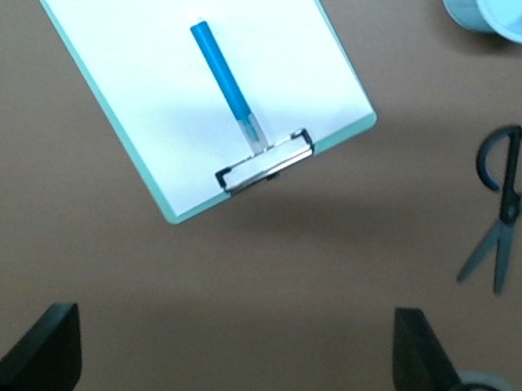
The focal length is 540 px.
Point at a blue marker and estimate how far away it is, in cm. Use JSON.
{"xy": [200, 31], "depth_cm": 46.7}
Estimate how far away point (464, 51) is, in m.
0.475
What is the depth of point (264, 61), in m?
0.483
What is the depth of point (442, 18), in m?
0.471
